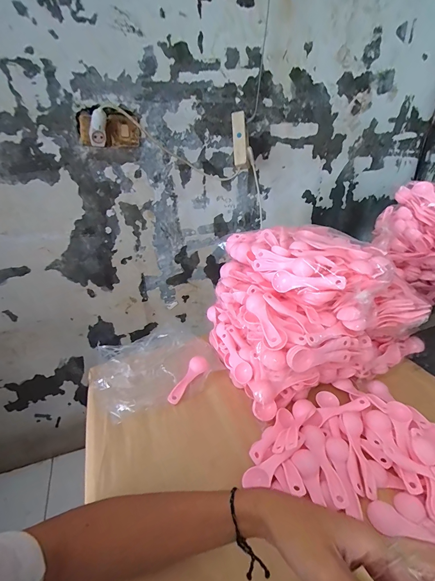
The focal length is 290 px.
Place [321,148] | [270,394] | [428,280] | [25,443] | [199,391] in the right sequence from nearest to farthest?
[270,394] → [199,391] → [428,280] → [321,148] → [25,443]

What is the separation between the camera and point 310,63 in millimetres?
993

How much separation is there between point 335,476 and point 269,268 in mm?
316

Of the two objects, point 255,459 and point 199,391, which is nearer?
point 255,459

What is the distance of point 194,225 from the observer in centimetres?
108.1

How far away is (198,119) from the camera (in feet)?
3.126

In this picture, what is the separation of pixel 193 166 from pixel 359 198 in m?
0.747

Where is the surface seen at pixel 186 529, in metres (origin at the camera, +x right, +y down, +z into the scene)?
(-0.031, 0.237, 0.292)

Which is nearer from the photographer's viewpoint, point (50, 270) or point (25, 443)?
point (50, 270)

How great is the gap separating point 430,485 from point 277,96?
1100 millimetres

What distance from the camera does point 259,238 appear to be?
58.6cm

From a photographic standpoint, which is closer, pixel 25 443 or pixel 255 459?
pixel 255 459

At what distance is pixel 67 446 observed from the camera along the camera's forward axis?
4.491 feet

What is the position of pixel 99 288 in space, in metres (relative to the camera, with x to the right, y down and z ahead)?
(-0.439, -0.007, 1.088)

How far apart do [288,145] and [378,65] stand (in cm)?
44.2

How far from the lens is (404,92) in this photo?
1149 millimetres

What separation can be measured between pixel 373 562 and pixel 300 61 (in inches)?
48.92

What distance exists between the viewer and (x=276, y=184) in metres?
1.121

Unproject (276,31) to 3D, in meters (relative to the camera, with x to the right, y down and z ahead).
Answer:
(0.185, -0.813, 0.920)

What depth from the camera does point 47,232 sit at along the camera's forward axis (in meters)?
0.973

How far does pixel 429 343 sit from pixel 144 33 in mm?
1141

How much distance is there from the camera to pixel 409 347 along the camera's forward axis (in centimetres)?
59.4

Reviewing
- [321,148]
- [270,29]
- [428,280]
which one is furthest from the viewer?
[321,148]
